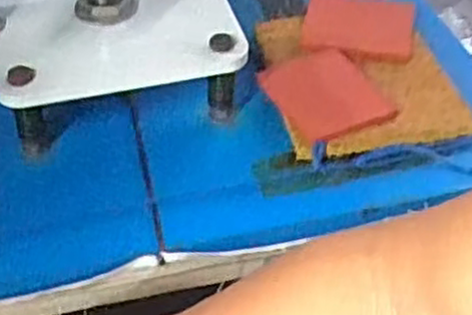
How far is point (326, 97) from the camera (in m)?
0.576
